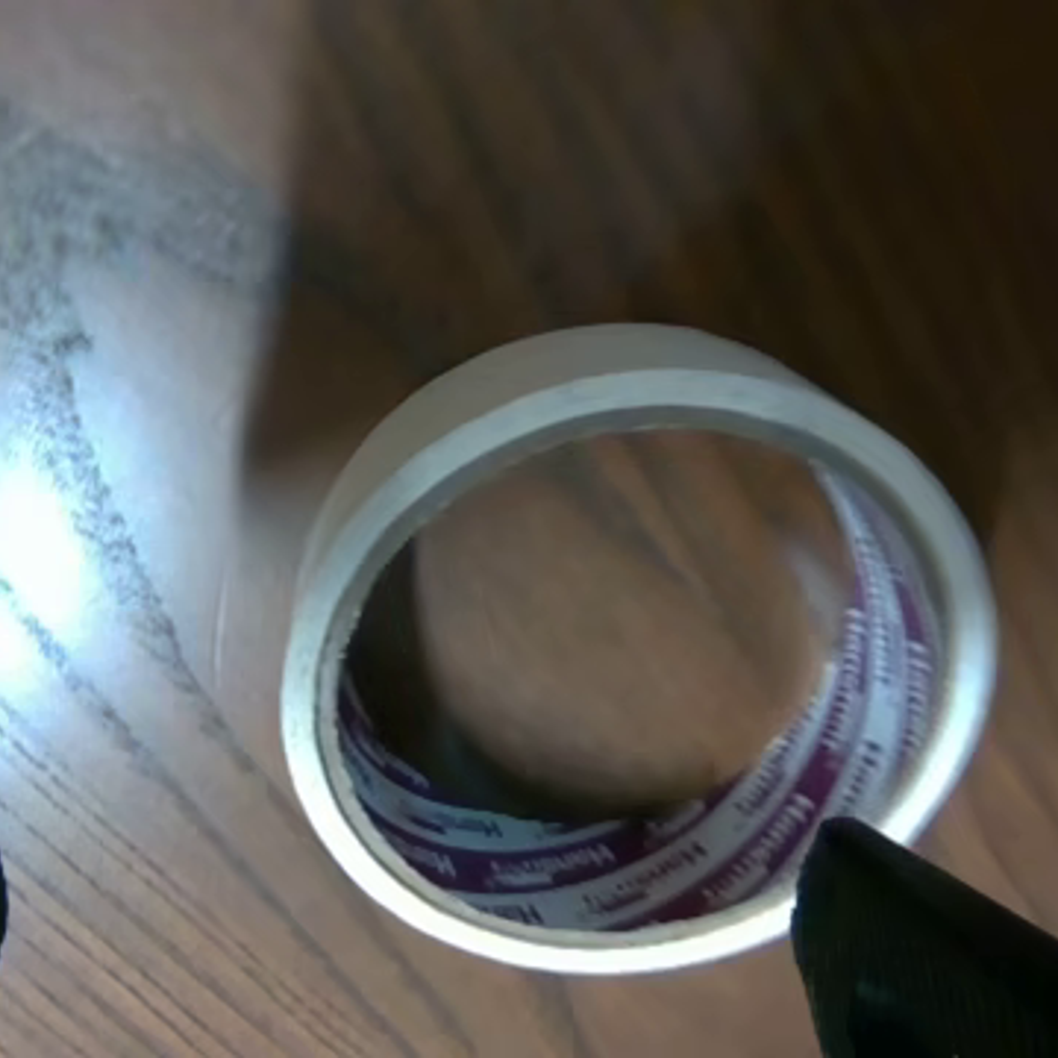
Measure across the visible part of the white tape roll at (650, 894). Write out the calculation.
Actual span ≈ 8.8 cm
Edge pixels: (289, 649), (994, 649)
Span in pixels = 994 - 289 = 705 px
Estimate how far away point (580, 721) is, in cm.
14.9
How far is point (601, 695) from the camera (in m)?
0.147
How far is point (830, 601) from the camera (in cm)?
14.1
